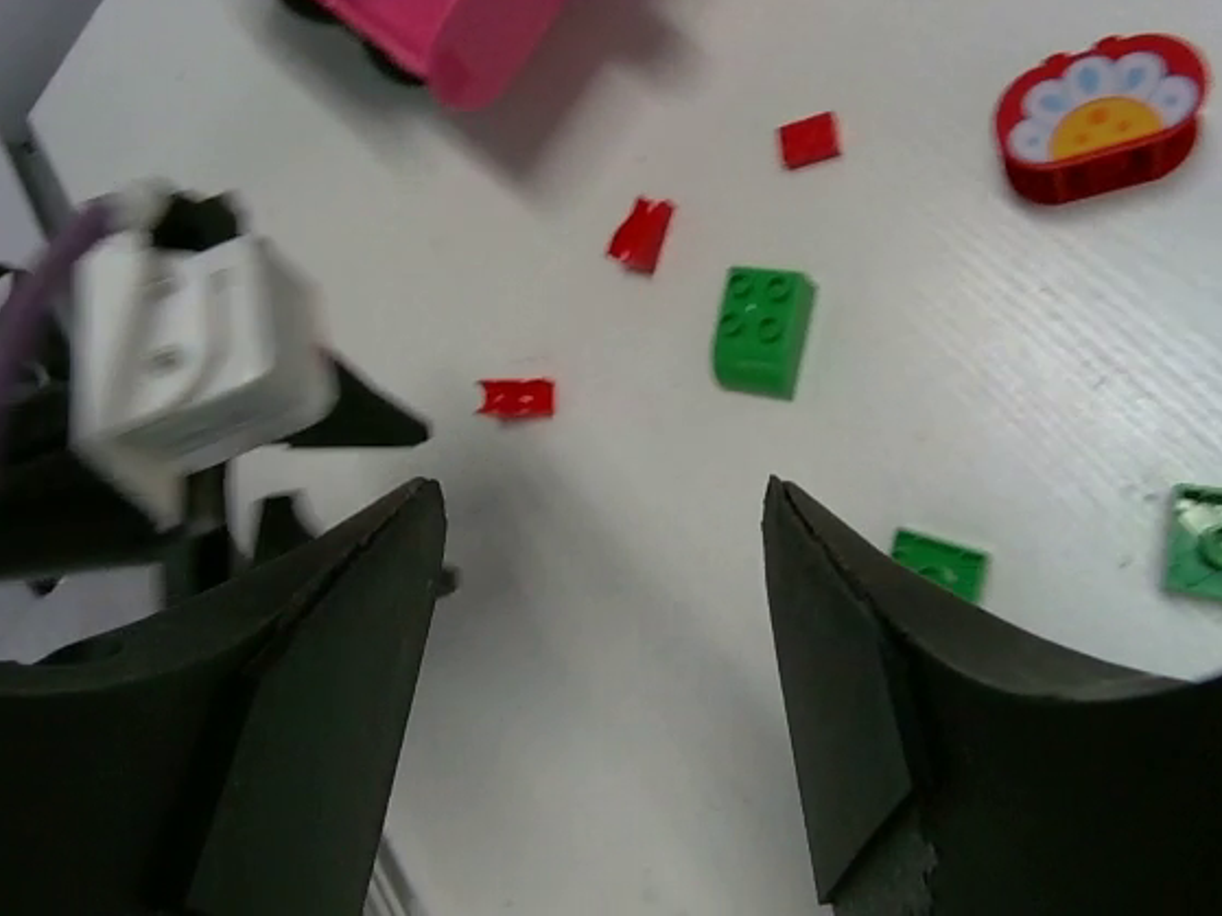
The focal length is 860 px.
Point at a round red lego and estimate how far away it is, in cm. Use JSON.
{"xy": [1102, 119], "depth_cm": 27.5}
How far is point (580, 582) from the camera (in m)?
0.371
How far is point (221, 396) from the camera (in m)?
0.181
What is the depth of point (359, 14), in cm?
36.5
